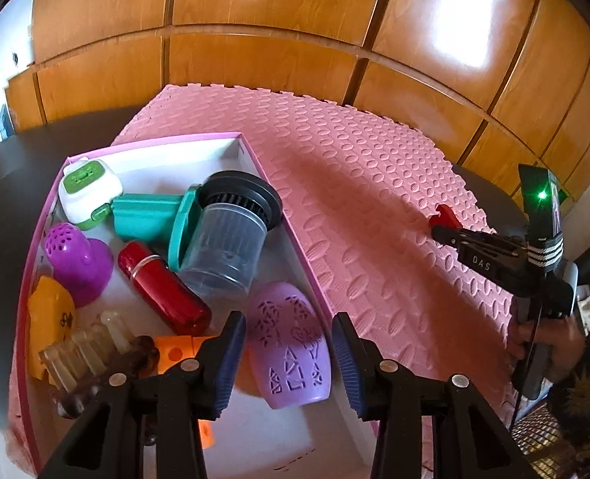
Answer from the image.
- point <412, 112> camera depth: 19.0 in
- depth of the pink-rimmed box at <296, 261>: 6.2 in
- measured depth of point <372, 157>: 13.2 in
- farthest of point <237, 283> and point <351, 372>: Point <237, 283>
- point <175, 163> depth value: 8.8 in
